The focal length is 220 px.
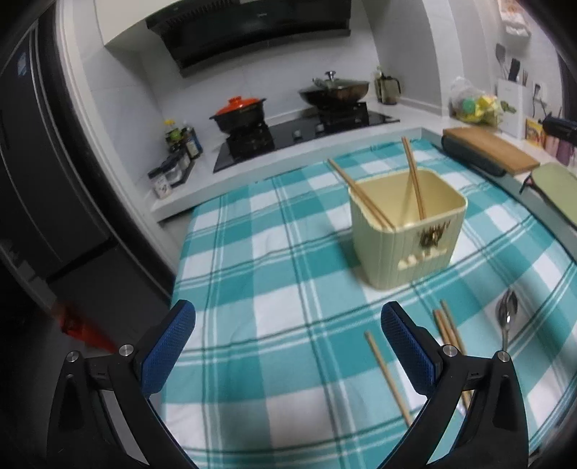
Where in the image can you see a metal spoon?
(507,318)

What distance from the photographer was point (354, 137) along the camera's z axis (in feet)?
2.19

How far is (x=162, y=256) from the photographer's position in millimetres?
712

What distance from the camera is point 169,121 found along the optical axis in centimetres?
87.4

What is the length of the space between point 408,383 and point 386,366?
4.0 cm

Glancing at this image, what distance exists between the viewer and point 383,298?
0.31m

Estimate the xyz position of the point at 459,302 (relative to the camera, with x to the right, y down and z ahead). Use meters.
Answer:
(0.263, 0.096, 0.252)

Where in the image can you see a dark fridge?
(40, 173)

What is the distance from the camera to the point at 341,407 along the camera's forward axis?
20.8cm

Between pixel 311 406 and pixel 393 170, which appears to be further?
pixel 393 170

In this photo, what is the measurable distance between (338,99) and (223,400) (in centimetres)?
96.5

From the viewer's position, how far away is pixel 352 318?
0.981 ft

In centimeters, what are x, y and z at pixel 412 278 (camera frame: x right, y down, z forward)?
(19.3, 6.0, 30.1)

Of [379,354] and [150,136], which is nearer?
[379,354]

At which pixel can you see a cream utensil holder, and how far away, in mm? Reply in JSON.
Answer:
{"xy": [408, 231], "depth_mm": 235}

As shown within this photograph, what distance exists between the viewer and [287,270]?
0.40 metres

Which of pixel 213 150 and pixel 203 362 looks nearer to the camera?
pixel 203 362

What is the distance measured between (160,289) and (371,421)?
89.2 centimetres

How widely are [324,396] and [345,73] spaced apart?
135.9 centimetres

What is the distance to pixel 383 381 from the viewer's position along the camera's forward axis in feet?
0.71
